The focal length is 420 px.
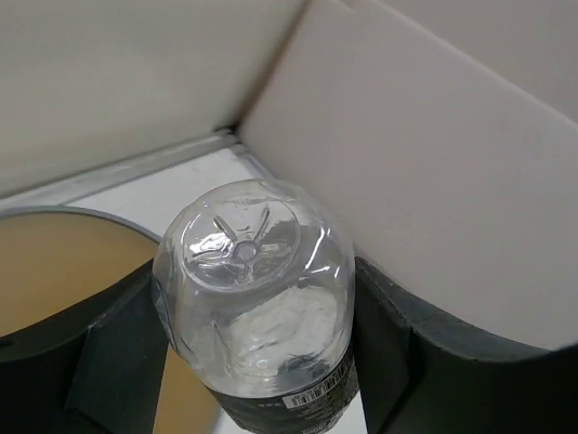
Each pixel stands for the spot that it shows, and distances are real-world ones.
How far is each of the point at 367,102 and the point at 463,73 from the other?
16.8cm

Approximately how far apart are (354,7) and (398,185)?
32.6 centimetres

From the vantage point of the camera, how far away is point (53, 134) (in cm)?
56.9

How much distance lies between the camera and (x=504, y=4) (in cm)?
62.6

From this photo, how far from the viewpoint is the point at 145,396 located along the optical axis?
112 millimetres

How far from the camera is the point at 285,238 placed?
0.421 ft

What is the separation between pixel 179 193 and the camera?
737 millimetres

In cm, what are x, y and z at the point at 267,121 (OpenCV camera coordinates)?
(-4.5, -20.2, 90.1)

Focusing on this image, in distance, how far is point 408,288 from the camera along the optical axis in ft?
2.765

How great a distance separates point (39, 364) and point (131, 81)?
24.14 inches

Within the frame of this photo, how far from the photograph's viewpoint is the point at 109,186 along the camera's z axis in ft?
2.238

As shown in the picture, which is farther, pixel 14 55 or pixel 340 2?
pixel 340 2

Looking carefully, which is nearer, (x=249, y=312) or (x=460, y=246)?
(x=249, y=312)

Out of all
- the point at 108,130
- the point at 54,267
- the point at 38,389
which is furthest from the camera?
the point at 108,130

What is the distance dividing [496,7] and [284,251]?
0.675 metres

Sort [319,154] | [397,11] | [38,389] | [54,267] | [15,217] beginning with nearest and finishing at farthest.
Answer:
[38,389], [15,217], [54,267], [397,11], [319,154]

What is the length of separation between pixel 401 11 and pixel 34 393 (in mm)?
771

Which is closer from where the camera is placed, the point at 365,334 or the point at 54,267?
the point at 365,334

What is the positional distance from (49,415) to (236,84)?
81.4cm

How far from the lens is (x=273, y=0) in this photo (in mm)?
700

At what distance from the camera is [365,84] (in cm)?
76.8

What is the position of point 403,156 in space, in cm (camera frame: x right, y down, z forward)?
(20.5, -10.9, 76.9)

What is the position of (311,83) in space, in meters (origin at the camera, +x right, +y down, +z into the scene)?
(0.043, -0.258, 0.822)
